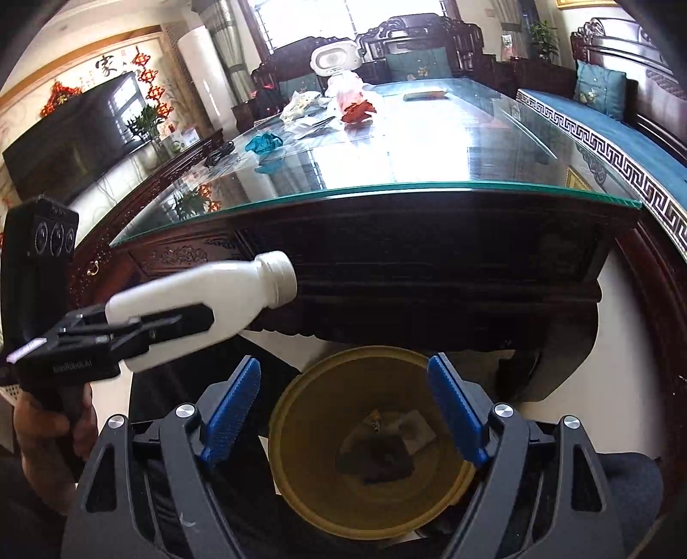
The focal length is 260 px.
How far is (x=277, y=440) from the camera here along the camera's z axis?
1.062 feet

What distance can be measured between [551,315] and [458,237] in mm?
178

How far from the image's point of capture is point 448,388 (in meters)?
0.091

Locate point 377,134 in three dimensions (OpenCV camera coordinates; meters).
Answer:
(0.053, -0.228, 0.343)

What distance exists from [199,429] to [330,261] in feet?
0.891

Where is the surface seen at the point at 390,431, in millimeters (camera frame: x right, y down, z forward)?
(103, 303, 498)

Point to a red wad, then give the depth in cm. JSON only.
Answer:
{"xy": [358, 111], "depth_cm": 40.3}

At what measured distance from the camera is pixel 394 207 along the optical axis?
0.757ft

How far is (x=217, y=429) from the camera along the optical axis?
0.069 meters

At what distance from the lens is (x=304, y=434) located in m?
0.389

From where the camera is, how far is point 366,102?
40.7 cm

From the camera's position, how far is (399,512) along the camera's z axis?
0.328m

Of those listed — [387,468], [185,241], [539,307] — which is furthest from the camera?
[387,468]

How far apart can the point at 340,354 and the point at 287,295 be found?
0.251m

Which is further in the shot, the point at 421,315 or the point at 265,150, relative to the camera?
the point at 265,150

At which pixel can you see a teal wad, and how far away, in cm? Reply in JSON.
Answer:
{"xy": [263, 142], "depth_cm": 41.2}

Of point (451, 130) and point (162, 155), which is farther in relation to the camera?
point (162, 155)

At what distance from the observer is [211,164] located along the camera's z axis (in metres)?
0.535

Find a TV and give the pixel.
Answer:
(72, 142)

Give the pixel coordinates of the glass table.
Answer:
(429, 163)

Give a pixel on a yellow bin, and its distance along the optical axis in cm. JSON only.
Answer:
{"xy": [300, 430], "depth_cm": 37.8}

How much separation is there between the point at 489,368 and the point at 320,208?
0.546 m
